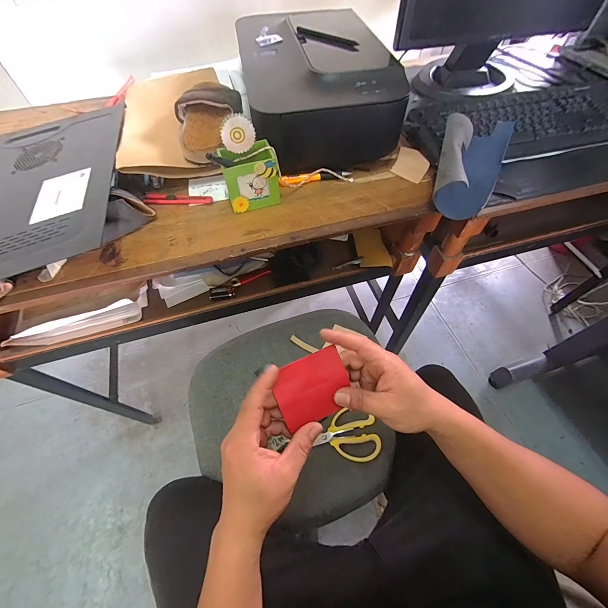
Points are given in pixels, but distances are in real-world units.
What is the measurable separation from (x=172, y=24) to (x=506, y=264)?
2118mm

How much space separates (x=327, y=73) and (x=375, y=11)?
4.488 ft

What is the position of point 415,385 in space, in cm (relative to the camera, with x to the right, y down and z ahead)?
(10.9, 8.0, 28.2)

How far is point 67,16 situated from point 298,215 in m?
1.911

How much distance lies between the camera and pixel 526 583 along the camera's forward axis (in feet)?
1.117

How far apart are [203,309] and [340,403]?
14.64 inches

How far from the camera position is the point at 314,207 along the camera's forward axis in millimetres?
465

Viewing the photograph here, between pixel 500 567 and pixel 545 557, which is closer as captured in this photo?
pixel 545 557

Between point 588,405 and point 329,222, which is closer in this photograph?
point 329,222

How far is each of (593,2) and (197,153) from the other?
2.838ft

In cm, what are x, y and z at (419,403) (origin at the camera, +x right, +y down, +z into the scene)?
(11.1, 9.5, 27.6)

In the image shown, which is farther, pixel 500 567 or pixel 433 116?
pixel 433 116

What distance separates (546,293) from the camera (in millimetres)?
1272

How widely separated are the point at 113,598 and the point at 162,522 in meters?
0.682

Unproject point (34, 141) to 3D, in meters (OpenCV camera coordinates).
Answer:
(-0.492, -0.298, 0.526)

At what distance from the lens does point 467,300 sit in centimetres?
128.4

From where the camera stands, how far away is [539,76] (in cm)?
70.0

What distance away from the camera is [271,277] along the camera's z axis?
1.911 ft

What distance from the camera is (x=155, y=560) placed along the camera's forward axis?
15.46 inches

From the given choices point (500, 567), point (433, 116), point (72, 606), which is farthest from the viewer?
point (72, 606)

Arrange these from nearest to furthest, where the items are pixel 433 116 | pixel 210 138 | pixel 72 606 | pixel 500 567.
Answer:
pixel 500 567 → pixel 210 138 → pixel 433 116 → pixel 72 606

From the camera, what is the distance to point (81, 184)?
1.424ft

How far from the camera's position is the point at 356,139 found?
50.7 centimetres
